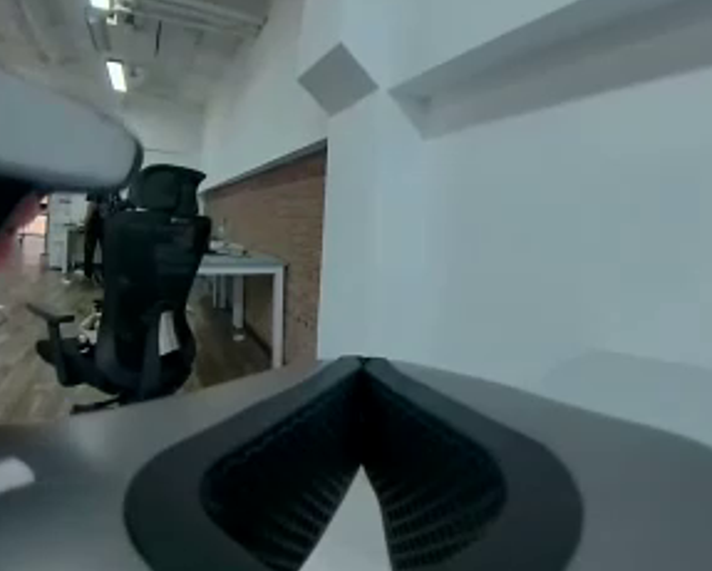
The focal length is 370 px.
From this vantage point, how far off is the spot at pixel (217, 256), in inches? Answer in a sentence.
Measured from the camera, the spot at pixel (217, 256) is 95.7 inches away.
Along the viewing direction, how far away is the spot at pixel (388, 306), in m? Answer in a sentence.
The camera sees the spot at pixel (388, 306) at a depth of 1.255 metres.
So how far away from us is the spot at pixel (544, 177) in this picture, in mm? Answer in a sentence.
In this image, the depth of the spot at pixel (544, 177) is roughly 852 millimetres.
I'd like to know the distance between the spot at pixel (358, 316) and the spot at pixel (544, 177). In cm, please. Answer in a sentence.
Taking depth into account, the spot at pixel (358, 316) and the spot at pixel (544, 177) are 74.7 centimetres apart.
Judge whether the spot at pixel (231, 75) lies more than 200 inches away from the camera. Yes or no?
no
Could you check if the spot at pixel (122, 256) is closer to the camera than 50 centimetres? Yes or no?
no
